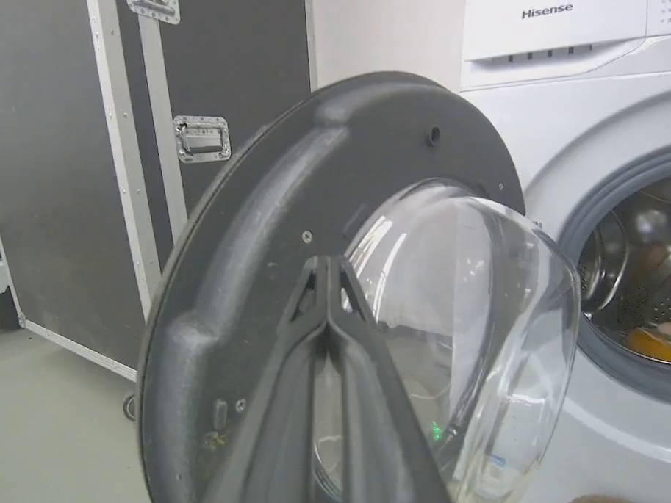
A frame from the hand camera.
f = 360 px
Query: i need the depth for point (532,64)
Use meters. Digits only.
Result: 0.53
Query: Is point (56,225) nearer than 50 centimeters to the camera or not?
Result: No.
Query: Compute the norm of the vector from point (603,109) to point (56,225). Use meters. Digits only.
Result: 1.05
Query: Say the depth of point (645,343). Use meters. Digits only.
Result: 0.64
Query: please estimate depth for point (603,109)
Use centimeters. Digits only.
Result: 42
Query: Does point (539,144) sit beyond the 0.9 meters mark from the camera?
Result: No.
